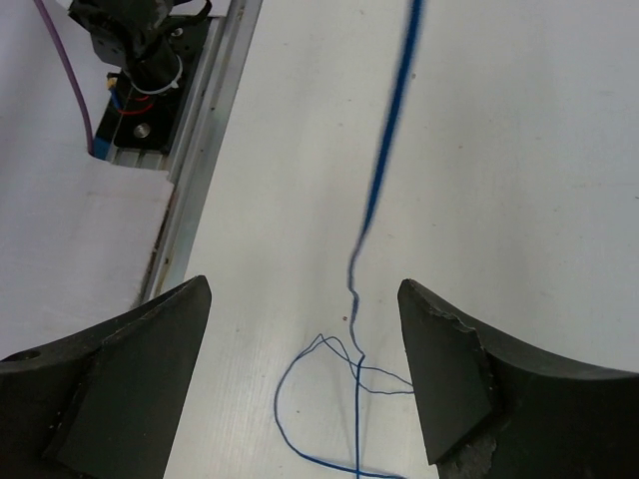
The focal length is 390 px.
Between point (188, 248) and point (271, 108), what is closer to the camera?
point (188, 248)

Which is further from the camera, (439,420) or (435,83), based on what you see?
(435,83)

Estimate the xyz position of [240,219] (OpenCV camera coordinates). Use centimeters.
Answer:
(-8.4, -2.8, 41.5)

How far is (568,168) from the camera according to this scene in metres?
0.40

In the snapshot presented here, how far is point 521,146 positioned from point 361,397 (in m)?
0.30

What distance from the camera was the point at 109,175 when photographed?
0.45m

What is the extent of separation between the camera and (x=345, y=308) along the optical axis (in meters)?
0.37

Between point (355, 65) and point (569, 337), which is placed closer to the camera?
point (569, 337)

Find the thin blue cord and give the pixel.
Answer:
(391, 110)

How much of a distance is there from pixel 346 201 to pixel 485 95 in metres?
0.20

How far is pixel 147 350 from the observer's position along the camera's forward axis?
9.7 centimetres

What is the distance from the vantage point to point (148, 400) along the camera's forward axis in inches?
3.86

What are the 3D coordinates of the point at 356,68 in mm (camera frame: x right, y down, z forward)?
(44, -210, 462)

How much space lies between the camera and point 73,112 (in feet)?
1.61

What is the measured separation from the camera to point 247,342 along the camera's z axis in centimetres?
37.3

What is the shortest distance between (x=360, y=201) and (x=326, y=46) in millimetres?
213

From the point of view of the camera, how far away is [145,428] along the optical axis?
0.316 feet

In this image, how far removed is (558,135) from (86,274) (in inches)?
20.51
